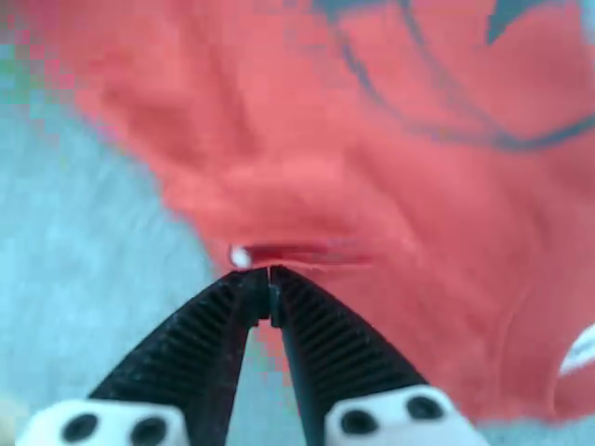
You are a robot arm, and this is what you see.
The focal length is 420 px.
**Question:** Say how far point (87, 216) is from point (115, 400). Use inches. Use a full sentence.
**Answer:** The direct distance between point (87, 216) and point (115, 400) works out to 3.6 inches.

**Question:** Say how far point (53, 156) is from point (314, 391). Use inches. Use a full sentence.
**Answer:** The direct distance between point (53, 156) and point (314, 391) works out to 4.6 inches.

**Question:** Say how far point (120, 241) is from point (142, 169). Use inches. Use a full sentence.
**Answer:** The direct distance between point (120, 241) and point (142, 169) works out to 1.2 inches.

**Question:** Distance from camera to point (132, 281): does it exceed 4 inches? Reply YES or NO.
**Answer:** YES

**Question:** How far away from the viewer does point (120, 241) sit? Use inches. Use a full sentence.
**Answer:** Point (120, 241) is at a depth of 6.1 inches.

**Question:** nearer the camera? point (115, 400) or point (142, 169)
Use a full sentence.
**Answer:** Out of point (115, 400) and point (142, 169), closest to the camera is point (115, 400).

